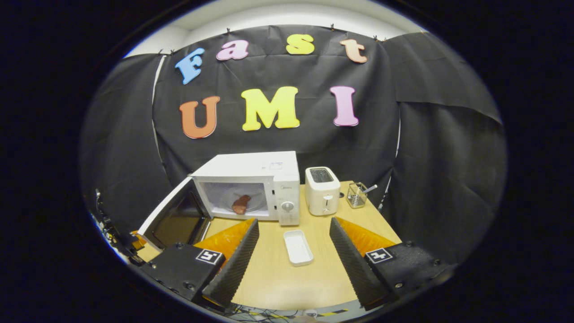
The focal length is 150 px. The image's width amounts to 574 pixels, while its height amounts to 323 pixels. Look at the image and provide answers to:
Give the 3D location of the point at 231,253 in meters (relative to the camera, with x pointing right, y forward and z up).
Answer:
(-0.040, 0.077, -0.071)

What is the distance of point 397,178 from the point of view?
888 mm

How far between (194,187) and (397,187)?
1.298 m

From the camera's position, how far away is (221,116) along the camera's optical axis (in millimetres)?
789

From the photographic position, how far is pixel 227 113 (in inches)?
31.05

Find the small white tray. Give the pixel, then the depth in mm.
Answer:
(298,247), 414 mm

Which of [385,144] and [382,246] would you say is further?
[385,144]

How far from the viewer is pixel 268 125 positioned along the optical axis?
0.869 metres

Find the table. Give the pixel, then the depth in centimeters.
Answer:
[277,273], 31.5 centimeters

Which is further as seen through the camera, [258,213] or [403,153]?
[403,153]

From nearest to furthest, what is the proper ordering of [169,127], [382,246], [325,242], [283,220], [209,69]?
[382,246]
[325,242]
[283,220]
[209,69]
[169,127]

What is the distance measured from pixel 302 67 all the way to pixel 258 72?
0.285 meters

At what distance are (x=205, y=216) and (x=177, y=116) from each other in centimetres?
82.1

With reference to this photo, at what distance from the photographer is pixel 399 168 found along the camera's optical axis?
0.850 metres

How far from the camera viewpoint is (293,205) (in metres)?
0.475

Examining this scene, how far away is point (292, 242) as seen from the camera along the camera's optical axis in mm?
440

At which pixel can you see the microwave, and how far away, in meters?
(251,188), 0.706 meters

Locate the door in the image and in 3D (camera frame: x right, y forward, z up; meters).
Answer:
[172,220], at (-0.367, 0.309, -0.196)

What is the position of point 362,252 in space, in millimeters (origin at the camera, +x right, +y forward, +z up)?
(52, 73, -70)

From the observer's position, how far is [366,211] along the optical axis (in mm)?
566

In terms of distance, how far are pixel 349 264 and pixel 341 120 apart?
906 millimetres
